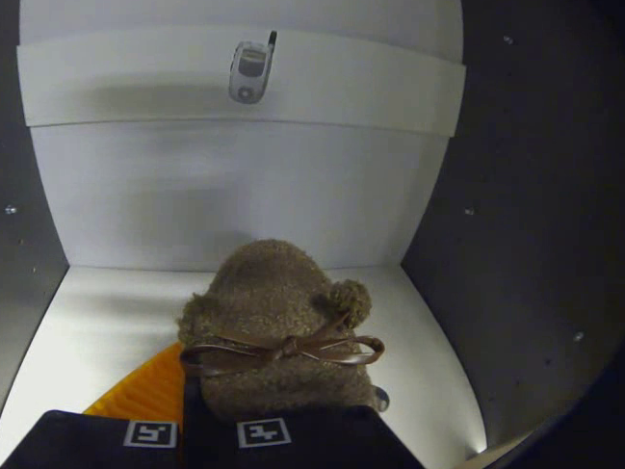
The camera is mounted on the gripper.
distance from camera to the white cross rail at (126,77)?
Roughly 15.1 centimetres
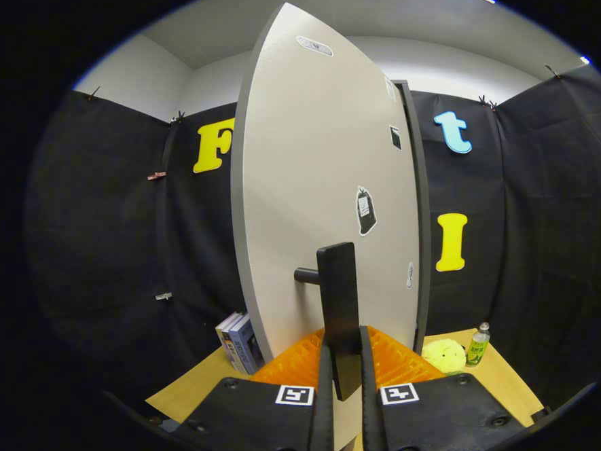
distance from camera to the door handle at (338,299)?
Roughly 12.1 centimetres
